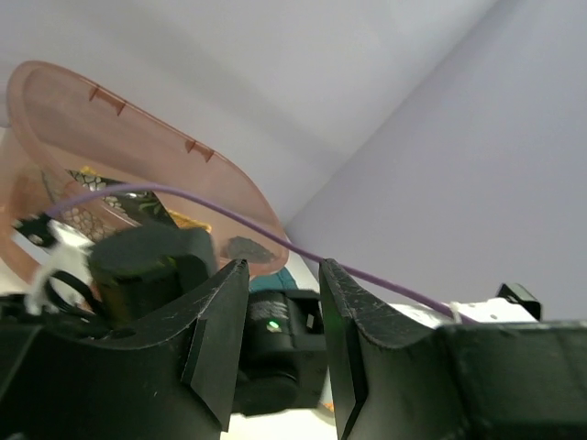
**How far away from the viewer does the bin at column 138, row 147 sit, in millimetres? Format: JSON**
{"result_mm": 610}

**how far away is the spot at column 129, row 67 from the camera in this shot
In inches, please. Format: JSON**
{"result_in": 23.4}

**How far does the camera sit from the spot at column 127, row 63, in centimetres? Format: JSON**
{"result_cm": 59.1}

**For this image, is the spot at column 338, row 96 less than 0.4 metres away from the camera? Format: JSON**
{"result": false}

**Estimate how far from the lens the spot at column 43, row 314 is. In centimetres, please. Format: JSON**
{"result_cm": 23.8}

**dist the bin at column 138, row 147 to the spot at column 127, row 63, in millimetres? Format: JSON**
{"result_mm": 137}

